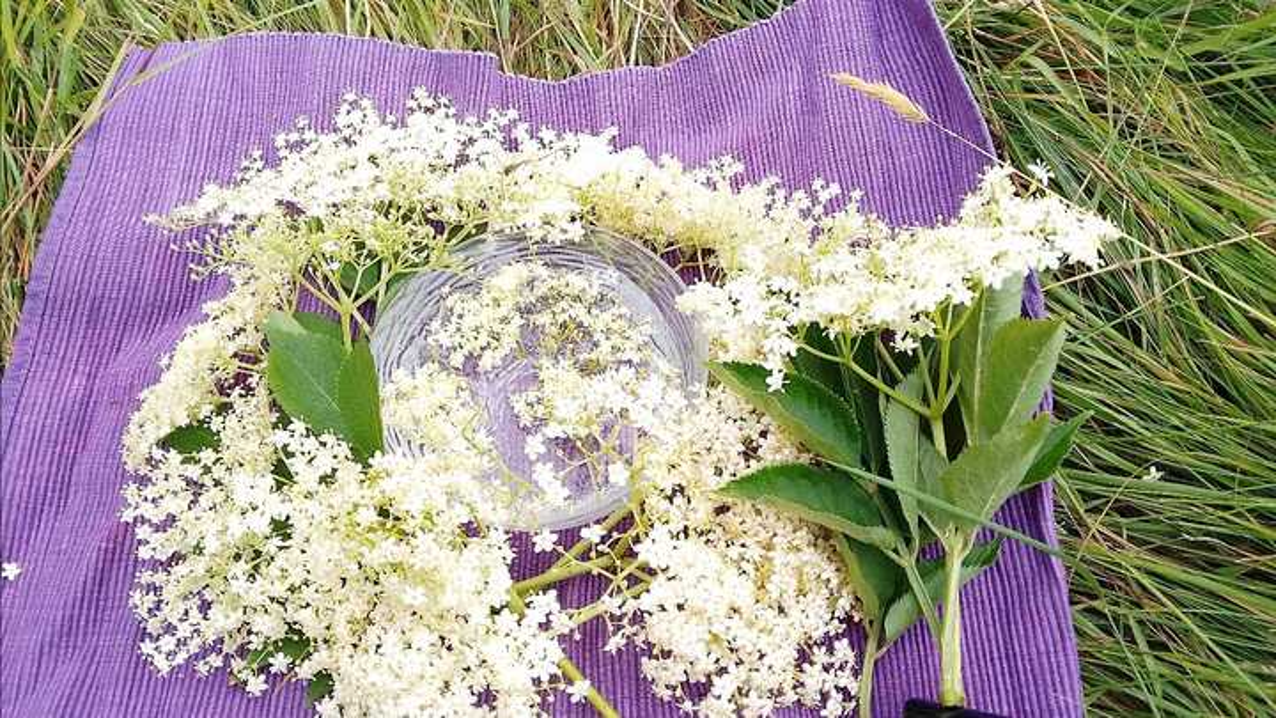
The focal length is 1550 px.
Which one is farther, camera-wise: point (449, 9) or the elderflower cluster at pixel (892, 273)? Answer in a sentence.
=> Of point (449, 9) and the elderflower cluster at pixel (892, 273), the camera is farther from point (449, 9).
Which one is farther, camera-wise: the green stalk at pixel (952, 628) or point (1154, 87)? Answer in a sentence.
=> Of the green stalk at pixel (952, 628) and point (1154, 87), the camera is farther from point (1154, 87).
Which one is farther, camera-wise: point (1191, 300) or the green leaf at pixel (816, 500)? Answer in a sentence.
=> Of point (1191, 300) and the green leaf at pixel (816, 500), the camera is farther from point (1191, 300).
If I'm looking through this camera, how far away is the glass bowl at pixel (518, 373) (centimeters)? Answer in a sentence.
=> Measured from the camera, the glass bowl at pixel (518, 373) is 80.6 cm away.
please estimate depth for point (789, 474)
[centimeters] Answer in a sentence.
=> The distance between the lens and point (789, 474) is 70.5 cm.
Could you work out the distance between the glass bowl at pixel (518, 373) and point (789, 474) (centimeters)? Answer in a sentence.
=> The distance separating the glass bowl at pixel (518, 373) and point (789, 474) is roughly 17.2 cm.
